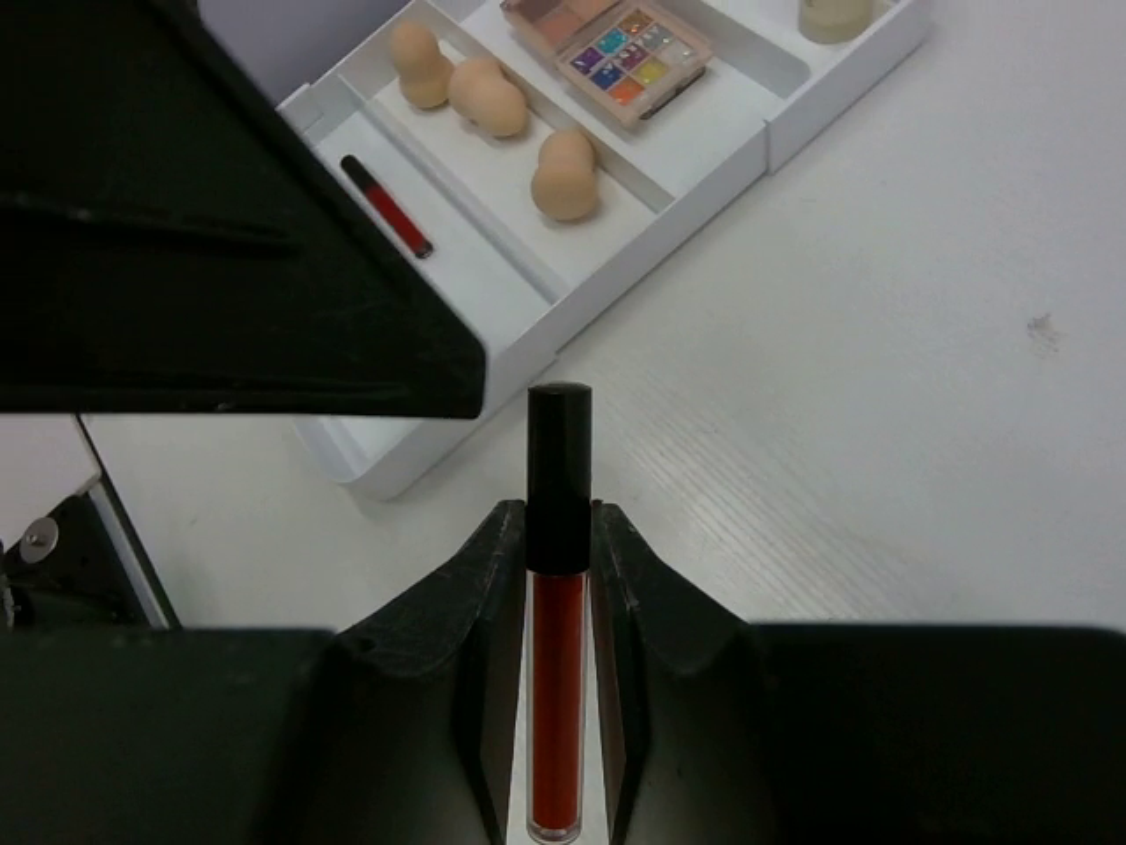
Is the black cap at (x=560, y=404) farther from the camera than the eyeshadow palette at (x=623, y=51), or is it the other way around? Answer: The eyeshadow palette, by depth.
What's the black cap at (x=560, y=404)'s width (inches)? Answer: Just about 0.5 in.
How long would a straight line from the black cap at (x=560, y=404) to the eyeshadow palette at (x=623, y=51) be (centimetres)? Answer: Straight line: 36.3 cm.
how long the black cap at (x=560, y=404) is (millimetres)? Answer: I'd guess 39 mm.
